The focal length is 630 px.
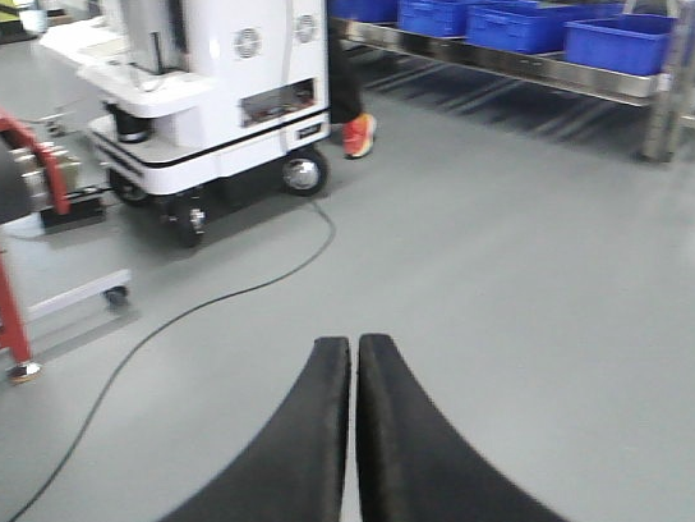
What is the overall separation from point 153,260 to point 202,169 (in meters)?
0.337

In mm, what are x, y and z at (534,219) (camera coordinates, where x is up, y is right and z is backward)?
(145, 652, -2195)

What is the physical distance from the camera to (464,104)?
3.225m

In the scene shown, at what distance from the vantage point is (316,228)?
7.148ft

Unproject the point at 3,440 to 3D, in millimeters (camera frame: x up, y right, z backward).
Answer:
(-391, -752, -1423)

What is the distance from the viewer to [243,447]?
4.535 feet

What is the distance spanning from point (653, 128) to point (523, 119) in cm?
65.2

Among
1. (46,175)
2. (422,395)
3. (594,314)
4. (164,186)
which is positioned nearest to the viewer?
(422,395)

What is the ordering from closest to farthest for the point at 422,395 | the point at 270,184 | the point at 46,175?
1. the point at 422,395
2. the point at 46,175
3. the point at 270,184

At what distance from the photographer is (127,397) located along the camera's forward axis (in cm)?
152.1

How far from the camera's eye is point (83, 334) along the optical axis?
5.664 feet

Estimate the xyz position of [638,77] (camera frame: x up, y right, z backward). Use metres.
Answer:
(0.690, 1.091, -2.347)

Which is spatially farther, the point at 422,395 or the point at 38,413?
the point at 38,413

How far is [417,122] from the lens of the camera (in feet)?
9.910

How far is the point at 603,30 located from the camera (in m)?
2.376

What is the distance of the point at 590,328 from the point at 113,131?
1.584m

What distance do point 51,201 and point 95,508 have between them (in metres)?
0.697

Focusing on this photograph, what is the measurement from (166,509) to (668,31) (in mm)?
2455

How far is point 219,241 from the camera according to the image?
6.958 ft

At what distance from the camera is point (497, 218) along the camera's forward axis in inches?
86.98

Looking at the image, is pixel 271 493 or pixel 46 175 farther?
pixel 46 175

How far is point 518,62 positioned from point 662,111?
61.7 centimetres

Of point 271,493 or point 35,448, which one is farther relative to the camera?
point 35,448
